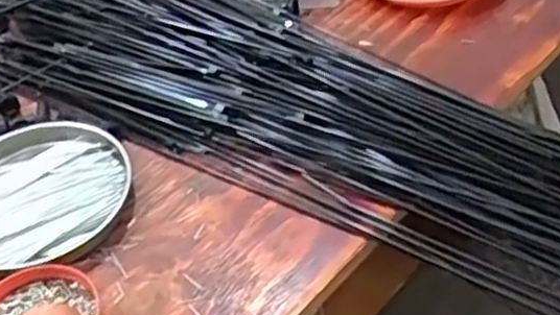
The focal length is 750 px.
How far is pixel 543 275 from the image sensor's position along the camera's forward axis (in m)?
0.465

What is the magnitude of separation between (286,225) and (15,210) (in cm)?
19.5

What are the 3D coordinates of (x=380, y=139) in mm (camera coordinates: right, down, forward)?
(72, -13, 532)

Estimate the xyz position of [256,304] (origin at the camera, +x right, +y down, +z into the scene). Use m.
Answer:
(-0.015, 0.093, 0.473)

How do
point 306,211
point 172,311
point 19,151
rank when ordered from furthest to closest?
1. point 19,151
2. point 306,211
3. point 172,311

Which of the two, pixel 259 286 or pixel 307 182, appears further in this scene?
pixel 307 182

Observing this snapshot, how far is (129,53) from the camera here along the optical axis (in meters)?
0.609

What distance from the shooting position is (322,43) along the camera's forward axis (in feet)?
1.961

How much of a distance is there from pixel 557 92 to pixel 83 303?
1856mm

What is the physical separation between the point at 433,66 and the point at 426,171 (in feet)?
0.430

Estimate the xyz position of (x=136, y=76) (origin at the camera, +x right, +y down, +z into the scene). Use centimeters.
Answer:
(-11.5, -6.5, 60.2)

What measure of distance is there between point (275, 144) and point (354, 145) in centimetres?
5.9

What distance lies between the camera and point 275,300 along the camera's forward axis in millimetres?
474

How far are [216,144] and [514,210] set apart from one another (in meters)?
0.221

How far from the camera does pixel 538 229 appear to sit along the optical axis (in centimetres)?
47.7

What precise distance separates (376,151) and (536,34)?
204 mm

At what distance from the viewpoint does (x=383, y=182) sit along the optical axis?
519 mm

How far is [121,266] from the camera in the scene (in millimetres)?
503

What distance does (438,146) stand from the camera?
515mm

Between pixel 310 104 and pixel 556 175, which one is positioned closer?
pixel 556 175

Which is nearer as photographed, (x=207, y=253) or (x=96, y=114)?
(x=207, y=253)

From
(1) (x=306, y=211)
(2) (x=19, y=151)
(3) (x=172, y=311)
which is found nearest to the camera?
(3) (x=172, y=311)

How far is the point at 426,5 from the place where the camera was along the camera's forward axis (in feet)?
2.204
